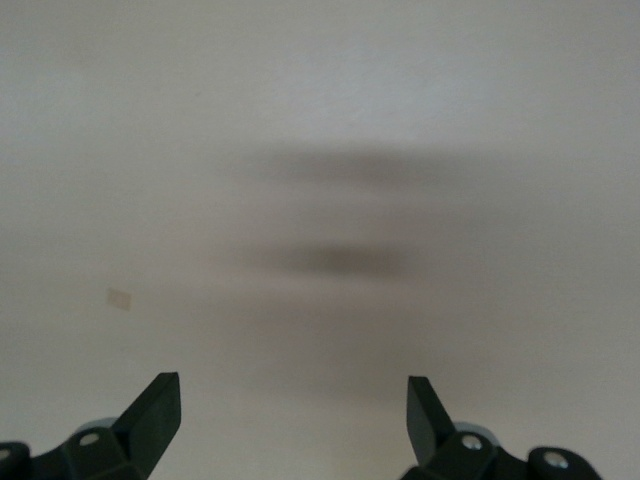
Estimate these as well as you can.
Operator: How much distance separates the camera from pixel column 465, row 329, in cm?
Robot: 42.3 centimetres.
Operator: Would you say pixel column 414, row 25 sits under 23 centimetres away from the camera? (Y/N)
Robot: N
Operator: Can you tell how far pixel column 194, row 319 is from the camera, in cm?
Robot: Looks like 45.8 centimetres.
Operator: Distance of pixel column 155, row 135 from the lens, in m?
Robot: The depth is 0.404 metres.
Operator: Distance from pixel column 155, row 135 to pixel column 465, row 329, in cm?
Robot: Around 39.2 centimetres, point to point.
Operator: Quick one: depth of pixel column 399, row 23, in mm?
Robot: Approximately 351 millimetres.
